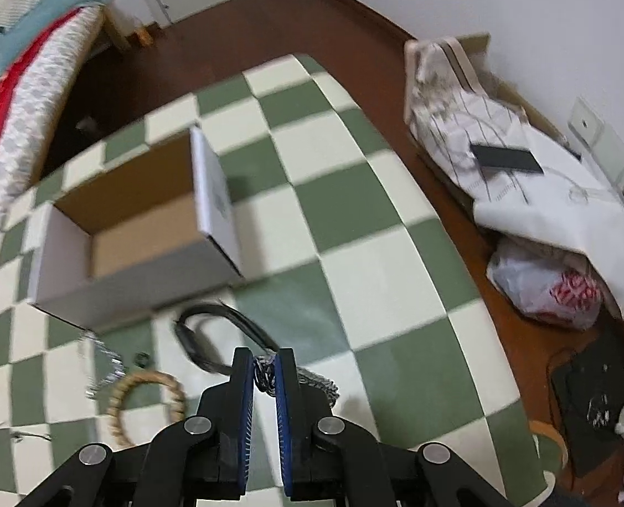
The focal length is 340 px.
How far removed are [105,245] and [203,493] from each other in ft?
1.091

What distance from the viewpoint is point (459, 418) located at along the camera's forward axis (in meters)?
0.201

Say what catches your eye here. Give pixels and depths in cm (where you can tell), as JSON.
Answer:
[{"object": "chunky silver chain", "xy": [314, 384]}, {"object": "wooden bead bracelet", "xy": [147, 406]}, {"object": "open white cardboard box", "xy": [143, 238], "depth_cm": 31.5}, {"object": "black band", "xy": [221, 331]}]

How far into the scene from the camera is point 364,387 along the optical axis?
22.3 centimetres

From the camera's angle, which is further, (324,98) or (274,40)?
(274,40)

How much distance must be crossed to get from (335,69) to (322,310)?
1.149 metres

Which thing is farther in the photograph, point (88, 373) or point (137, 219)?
point (137, 219)

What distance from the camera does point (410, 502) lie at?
6.3 centimetres

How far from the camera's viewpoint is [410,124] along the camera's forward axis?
73.6cm

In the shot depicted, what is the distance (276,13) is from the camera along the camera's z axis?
59.06 inches

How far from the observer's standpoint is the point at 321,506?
0.610ft

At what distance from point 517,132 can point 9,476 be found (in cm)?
103.0

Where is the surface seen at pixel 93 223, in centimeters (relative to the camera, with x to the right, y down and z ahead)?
(-23.7, -3.6, 31.8)

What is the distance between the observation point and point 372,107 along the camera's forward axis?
1.007m

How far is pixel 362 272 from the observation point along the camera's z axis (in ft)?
0.867

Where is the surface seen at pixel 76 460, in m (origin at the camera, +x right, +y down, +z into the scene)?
(-0.052, 0.047, 0.053)

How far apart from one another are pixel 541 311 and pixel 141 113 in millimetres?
1535

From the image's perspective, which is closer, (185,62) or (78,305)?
(78,305)
